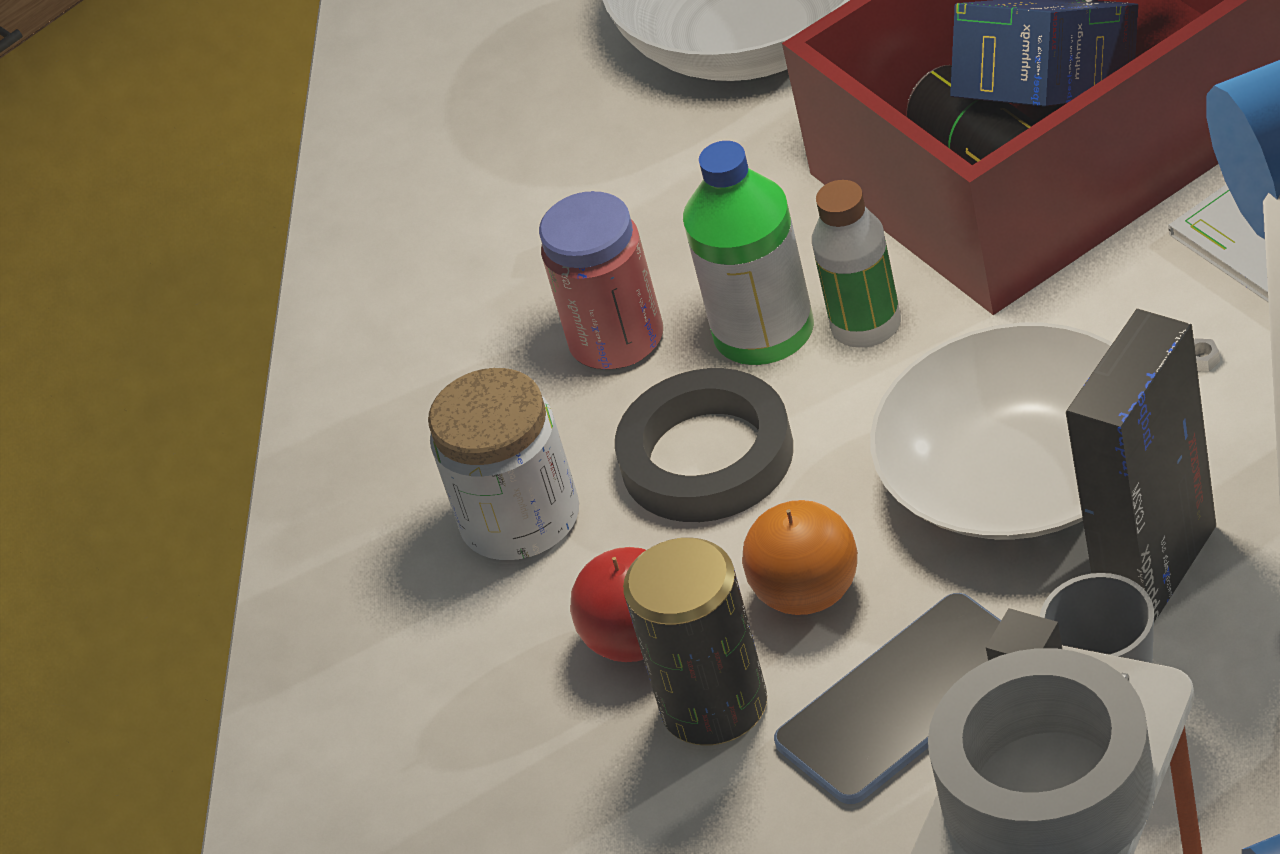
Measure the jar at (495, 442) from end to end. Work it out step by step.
True span ≈ 12.3 cm
Edge pixels: (472, 372), (533, 555)
Span in the image = sqrt((533 - 472)^2 + (555 - 372)^2) = 193 px
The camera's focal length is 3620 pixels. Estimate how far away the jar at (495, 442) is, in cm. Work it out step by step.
Distance = focal length * true span / span in the image = 3620 * 12.3 / 193 = 230.7 cm
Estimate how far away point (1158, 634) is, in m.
2.167
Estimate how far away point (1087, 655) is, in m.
1.866
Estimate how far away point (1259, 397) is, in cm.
228.2
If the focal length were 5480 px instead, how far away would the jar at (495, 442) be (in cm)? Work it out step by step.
Distance = focal length * true span / span in the image = 5480 * 12.3 / 193 = 349.2 cm
